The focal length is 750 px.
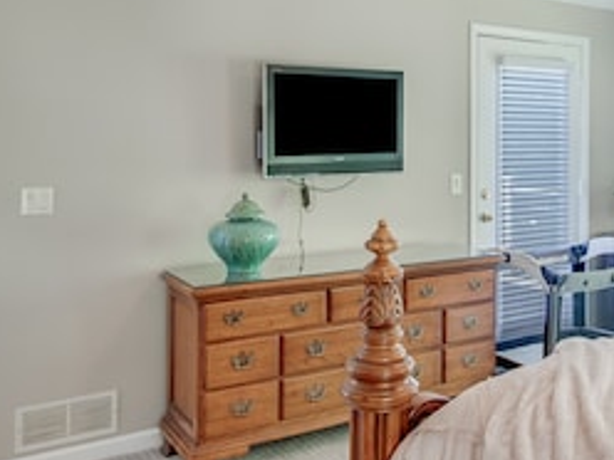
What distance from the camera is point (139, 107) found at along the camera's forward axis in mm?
3683

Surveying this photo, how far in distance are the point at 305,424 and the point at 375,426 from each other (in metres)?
1.78

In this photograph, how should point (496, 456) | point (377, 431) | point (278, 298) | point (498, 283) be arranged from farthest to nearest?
1. point (498, 283)
2. point (278, 298)
3. point (377, 431)
4. point (496, 456)

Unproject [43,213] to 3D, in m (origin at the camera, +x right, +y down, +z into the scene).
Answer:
(-1.09, -0.09, 3.59)

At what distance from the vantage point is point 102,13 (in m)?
3.57

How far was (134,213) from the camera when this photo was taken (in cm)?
374

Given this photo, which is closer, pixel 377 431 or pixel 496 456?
pixel 496 456

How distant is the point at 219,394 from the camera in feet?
11.3

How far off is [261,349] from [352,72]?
146 cm

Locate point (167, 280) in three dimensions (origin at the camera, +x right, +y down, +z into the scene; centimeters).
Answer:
(-61, 21, 376)

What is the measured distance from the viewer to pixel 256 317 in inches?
136

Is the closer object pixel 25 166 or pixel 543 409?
pixel 543 409

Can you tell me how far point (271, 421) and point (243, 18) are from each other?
1.91m

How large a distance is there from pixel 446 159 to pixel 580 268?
40.0 inches

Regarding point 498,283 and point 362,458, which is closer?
point 362,458

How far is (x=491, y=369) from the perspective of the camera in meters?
4.08

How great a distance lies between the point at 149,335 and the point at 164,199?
632mm

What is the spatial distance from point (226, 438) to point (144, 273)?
2.82 ft

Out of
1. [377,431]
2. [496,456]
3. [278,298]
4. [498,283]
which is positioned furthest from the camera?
[498,283]

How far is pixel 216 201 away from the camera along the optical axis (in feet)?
12.8

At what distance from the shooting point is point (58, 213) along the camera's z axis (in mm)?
3613

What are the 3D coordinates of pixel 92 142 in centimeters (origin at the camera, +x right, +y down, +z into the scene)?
(-92, -41, 363)

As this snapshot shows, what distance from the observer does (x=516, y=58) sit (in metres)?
4.55
